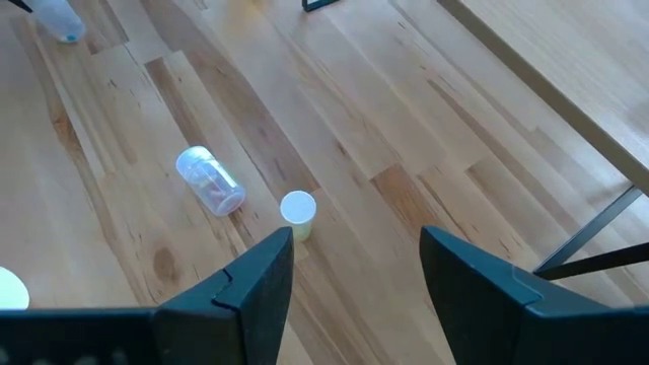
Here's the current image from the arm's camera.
How far should the jaws open to grab the white cap seen at <298, 202>?
About 26 mm, judging by the image.
